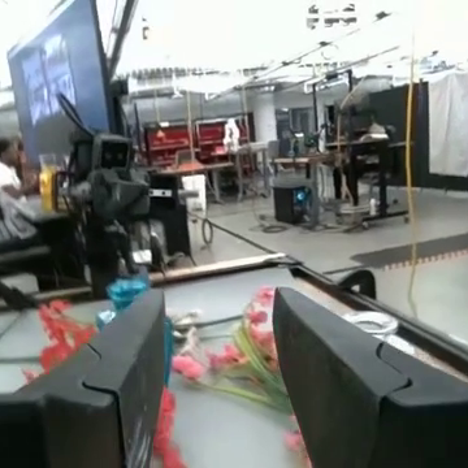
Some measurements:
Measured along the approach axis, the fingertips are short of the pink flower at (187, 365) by 301 mm.
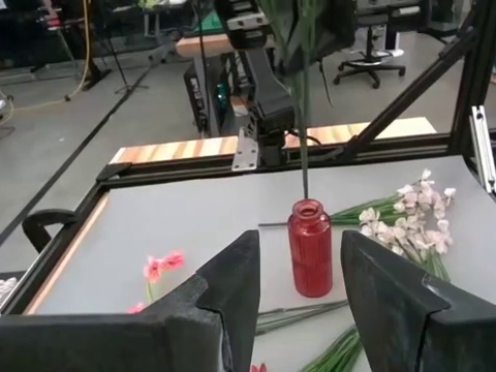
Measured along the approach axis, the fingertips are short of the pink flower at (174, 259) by 313 mm.
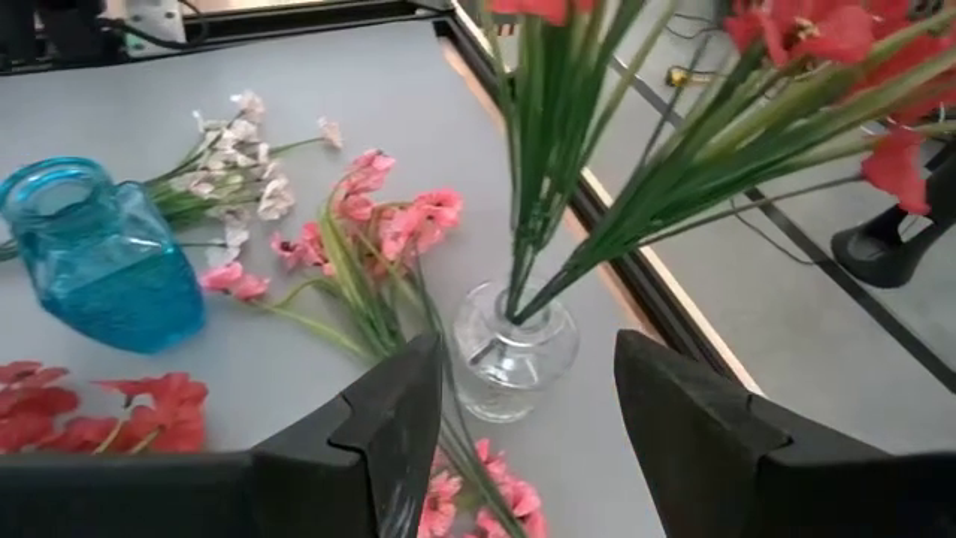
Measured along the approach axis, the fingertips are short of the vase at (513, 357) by 134 mm.
